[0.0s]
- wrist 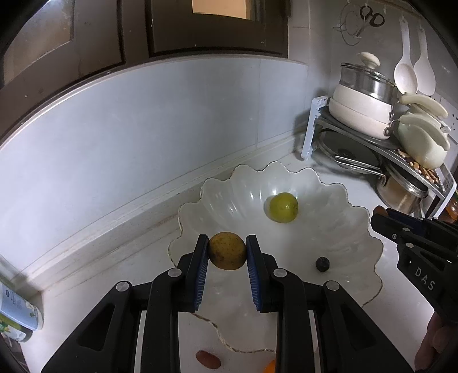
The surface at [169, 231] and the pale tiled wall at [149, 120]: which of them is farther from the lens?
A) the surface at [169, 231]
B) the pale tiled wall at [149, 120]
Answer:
A
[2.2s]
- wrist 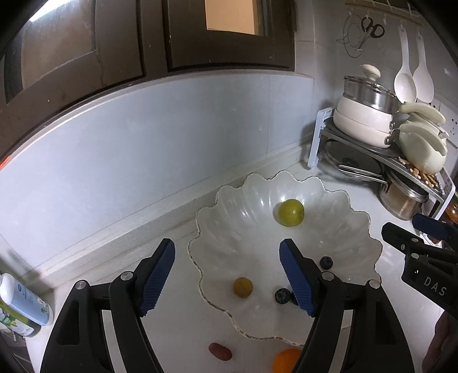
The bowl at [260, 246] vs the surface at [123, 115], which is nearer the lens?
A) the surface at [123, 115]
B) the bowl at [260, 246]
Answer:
A
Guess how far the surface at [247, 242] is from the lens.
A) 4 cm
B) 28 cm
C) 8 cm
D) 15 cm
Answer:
B
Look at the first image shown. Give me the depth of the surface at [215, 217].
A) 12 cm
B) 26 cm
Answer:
B
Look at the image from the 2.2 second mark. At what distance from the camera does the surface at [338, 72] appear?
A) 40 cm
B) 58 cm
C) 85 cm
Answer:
A
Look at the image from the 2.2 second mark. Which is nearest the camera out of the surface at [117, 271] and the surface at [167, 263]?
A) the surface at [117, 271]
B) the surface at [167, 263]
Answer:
B
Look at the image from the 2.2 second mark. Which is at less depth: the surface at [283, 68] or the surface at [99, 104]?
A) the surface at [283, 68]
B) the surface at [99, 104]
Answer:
B
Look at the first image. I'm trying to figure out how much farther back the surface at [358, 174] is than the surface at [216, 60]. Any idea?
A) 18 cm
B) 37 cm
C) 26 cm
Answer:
A
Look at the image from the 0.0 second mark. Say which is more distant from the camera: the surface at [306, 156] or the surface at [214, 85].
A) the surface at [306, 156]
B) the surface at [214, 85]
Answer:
A
